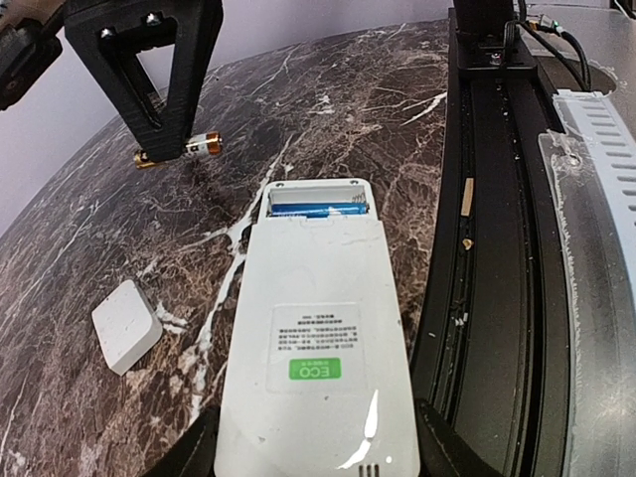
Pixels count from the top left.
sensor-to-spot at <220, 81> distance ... 48 cm
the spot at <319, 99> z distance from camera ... 29 cm
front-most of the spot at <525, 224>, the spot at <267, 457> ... the spot at <267, 457>
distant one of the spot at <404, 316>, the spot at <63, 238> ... the spot at <63, 238>
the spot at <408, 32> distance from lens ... 37 cm
